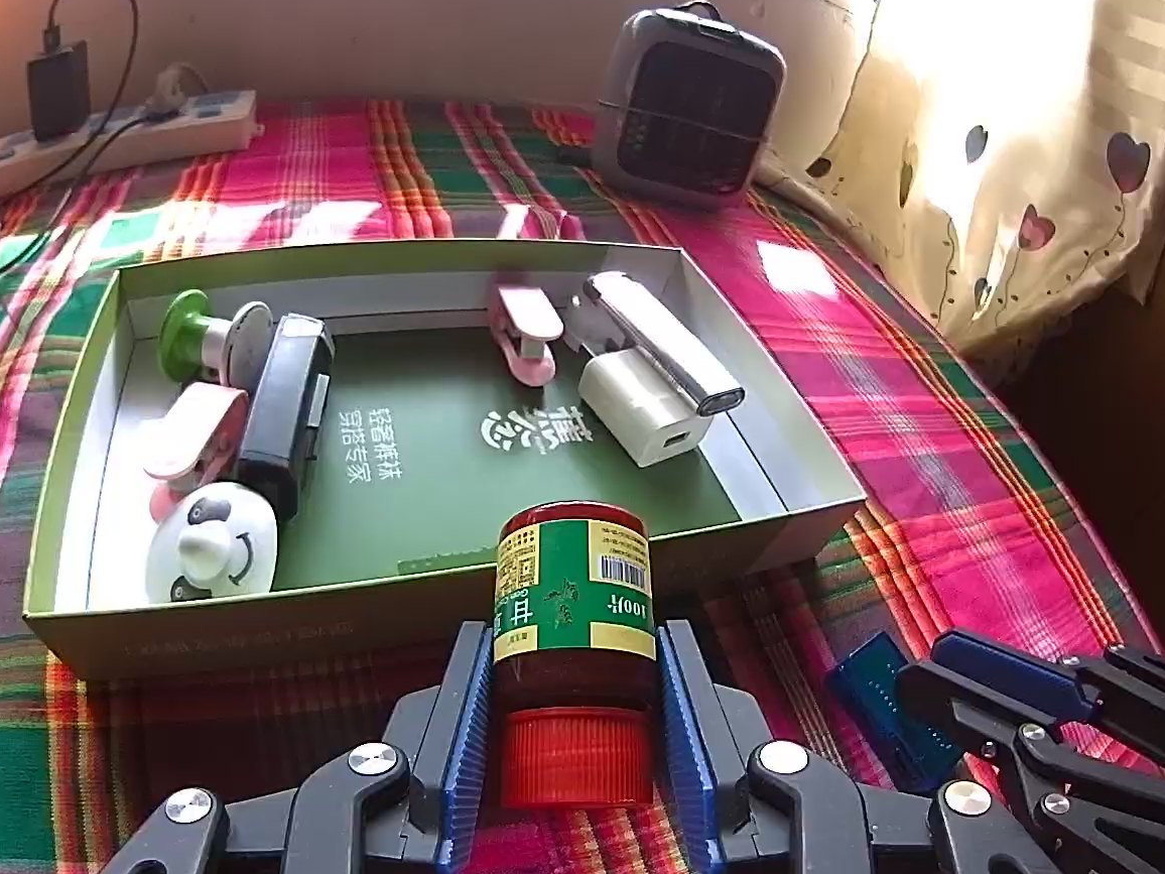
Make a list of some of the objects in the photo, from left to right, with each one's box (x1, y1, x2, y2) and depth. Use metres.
- green cardboard box: [24, 240, 863, 679]; 0.205 m
- pink stapler: [141, 382, 249, 522]; 0.149 m
- white power adapter: [144, 61, 207, 117]; 0.314 m
- white smiley face toy: [146, 482, 278, 603]; 0.135 m
- green suction cup: [157, 289, 219, 384]; 0.180 m
- pink stapler: [489, 284, 563, 387]; 0.220 m
- white power adapter: [578, 348, 711, 469]; 0.209 m
- black portable heater: [593, 0, 785, 208]; 0.345 m

